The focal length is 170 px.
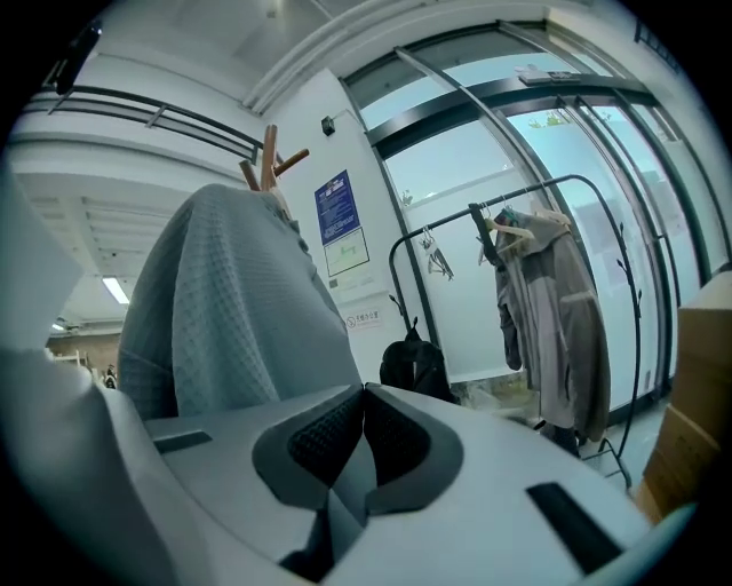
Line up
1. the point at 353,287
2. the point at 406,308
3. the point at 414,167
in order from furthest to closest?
the point at 414,167 > the point at 353,287 > the point at 406,308

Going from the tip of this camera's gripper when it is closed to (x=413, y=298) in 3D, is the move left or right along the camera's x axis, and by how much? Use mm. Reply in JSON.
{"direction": "right", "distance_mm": 245}

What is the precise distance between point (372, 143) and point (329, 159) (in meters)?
0.42

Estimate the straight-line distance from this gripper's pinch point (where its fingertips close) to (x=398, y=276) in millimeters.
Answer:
747

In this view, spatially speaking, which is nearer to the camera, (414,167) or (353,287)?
(353,287)

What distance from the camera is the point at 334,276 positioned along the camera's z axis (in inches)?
40.24

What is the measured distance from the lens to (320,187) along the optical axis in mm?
1098

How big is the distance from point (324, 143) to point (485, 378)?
6.775 ft

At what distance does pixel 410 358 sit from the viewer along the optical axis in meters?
0.69

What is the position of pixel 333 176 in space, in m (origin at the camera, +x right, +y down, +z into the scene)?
(-0.227, -0.801, 1.046)

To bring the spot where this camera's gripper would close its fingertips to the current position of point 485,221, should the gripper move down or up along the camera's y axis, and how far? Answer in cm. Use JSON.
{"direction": "up", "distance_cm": 34.0}

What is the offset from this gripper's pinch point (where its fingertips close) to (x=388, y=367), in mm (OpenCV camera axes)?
(102, 274, 602)

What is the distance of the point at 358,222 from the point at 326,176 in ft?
1.66

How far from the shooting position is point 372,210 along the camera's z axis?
899 millimetres

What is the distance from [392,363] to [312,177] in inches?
54.08

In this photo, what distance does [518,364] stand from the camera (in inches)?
26.13

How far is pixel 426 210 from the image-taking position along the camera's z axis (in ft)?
3.54

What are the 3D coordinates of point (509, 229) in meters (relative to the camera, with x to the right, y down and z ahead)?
(0.487, -0.215, 0.466)

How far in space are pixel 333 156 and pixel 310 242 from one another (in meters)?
0.67

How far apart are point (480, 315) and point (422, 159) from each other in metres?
1.19

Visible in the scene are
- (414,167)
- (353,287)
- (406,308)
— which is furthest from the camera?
(414,167)

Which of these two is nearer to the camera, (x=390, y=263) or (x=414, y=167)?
(x=390, y=263)

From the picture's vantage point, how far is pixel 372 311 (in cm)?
92.3

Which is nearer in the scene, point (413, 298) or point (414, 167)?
point (413, 298)

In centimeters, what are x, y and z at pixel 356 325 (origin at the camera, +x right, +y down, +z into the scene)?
(-5.8, 19.0, 97.8)

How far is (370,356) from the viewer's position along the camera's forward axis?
0.93 metres

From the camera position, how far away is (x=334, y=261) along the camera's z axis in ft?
3.35
